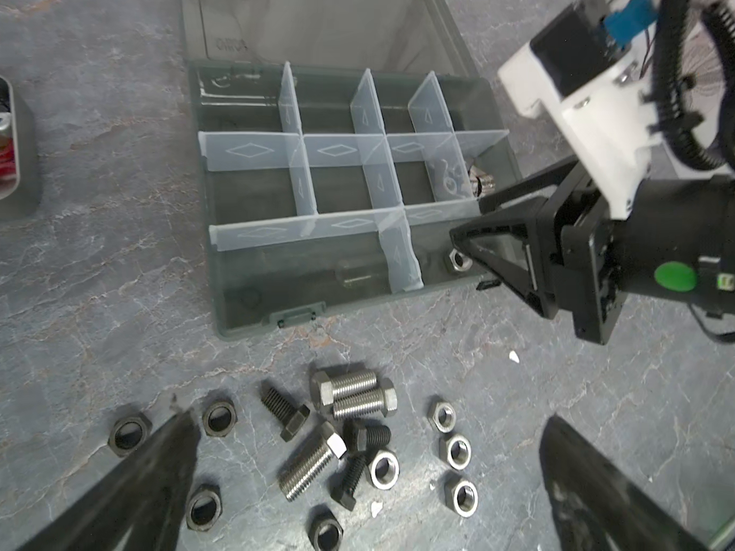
Lateral shift needed to align the end effector with the black screw at (291, 416) in mm?

left: 53mm

How far forward must the end effector still travel before its fingertips draw even with the black screw at (291, 416) in mm?

107mm

does the silver nut at (455, 447) fall within 100mm of gripper tips
Return a boolean.

false

